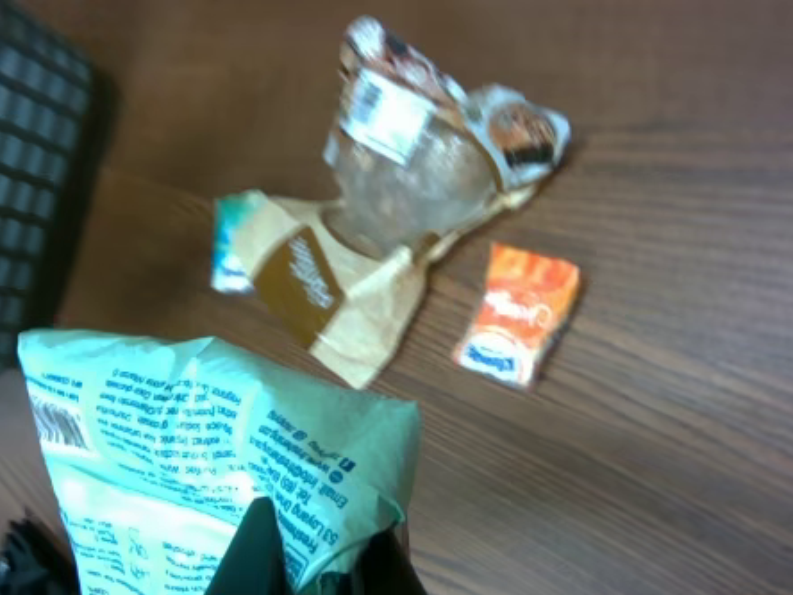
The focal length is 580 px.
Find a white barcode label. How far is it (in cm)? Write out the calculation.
Pixel: (388, 115)
Edge pixels: (370, 145), (399, 85)
Size in pixels = √((399 − 370)² + (145 − 85)²) = 67 px
Physical size ≈ 3.8 cm
Distance from the camera = focal length × physical size ÷ size in pixels = 580 × 3.8 ÷ 67 = 32.9 cm
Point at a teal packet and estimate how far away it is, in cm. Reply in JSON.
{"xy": [186, 429], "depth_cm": 10.9}
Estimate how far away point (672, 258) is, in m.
0.311
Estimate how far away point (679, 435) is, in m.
0.299
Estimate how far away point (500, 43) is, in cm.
38.3
